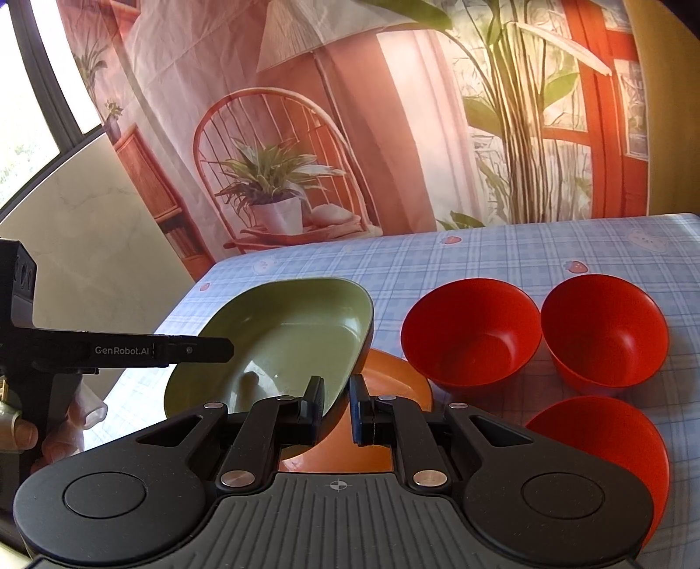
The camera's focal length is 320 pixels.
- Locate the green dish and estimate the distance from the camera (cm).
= (280,337), 22 centimeters
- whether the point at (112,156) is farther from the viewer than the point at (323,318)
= Yes.
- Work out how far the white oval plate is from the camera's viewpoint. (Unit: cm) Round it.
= Not in view.
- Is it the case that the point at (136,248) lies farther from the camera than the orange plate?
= Yes.
